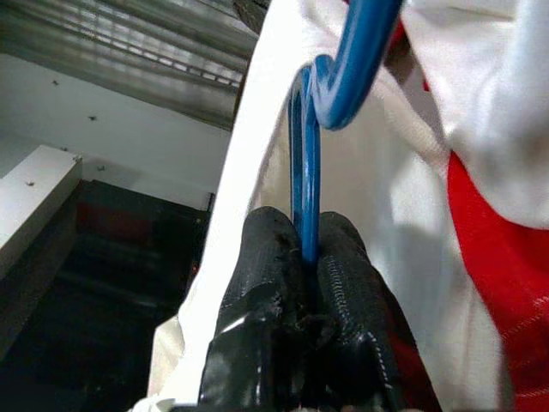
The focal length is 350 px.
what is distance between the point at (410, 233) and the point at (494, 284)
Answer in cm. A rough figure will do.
4cm

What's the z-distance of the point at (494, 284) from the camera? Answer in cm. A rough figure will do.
10cm

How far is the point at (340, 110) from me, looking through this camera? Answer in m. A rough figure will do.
0.06m

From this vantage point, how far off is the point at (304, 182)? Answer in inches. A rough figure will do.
3in

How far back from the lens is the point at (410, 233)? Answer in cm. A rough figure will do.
14cm

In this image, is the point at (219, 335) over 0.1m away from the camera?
no

